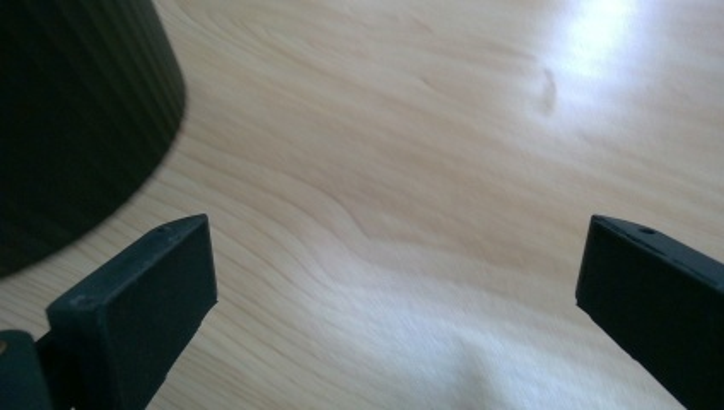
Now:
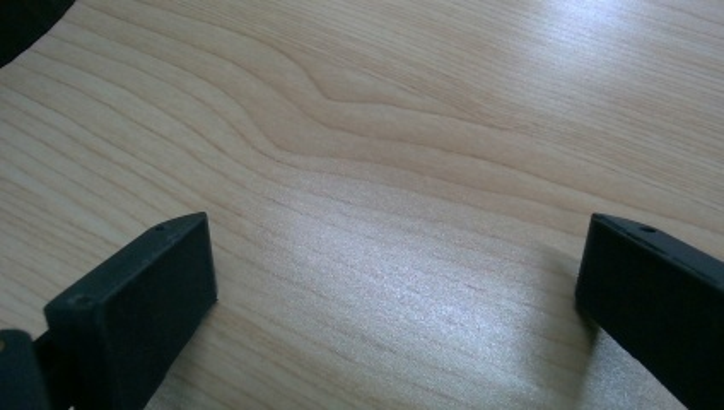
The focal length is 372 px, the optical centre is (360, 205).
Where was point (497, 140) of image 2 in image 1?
[498, 274]
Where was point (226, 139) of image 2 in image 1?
[293, 271]
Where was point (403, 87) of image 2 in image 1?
[425, 228]
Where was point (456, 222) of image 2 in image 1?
[468, 344]
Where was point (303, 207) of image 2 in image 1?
[353, 331]
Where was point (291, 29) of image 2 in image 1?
[337, 175]
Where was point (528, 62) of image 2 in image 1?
[521, 205]
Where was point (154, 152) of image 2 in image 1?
[239, 283]
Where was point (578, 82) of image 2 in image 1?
[559, 223]
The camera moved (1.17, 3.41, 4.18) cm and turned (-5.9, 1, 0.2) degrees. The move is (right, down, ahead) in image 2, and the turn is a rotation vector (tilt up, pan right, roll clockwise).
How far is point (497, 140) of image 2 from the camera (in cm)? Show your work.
In image 1: (498, 274)
Lens distortion: small
Without the rotation = (498, 274) rotated by (5.9, -1, -0.2) degrees = (489, 234)
Shift in y = 234 - 140 = 94 px
Pixels from centre = 234 - 205 = 29 px
Depth = (focal length · move down - pixels from centre · move ahead) / shift = (372 · 3.41 - 29 · 4.18) / 94 = (1268.52 - 121.22) / 94 = 1147.3 / 94 = 12.2 cm
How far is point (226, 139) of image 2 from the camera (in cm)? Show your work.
In image 1: (293, 271)
Lens distortion: small
Without the rotation = (293, 271) rotated by (5.9, -1, -0.2) degrees = (287, 232)
Shift in y = 232 - 139 = 93 px
Pixels from centre = 232 - 205 = 27 px
Depth = (focal length · move down - pixels from centre · move ahead) / shift = (372 · 3.41 - 27 · 4.18) / 93 = (1268.52 - 112.86) / 93 = 1155.66 / 93 = 12.4 cm
